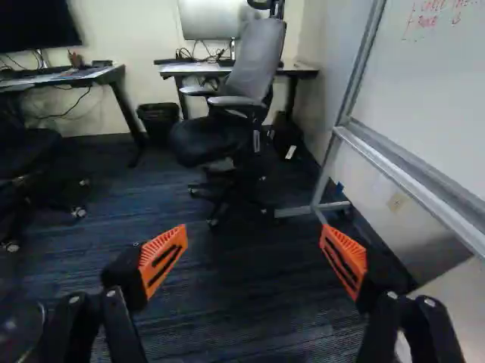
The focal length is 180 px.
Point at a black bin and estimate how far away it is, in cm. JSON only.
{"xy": [159, 117], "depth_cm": 173.9}
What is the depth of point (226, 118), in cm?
116.8
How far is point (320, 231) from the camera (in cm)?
116.6
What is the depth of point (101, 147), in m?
1.96
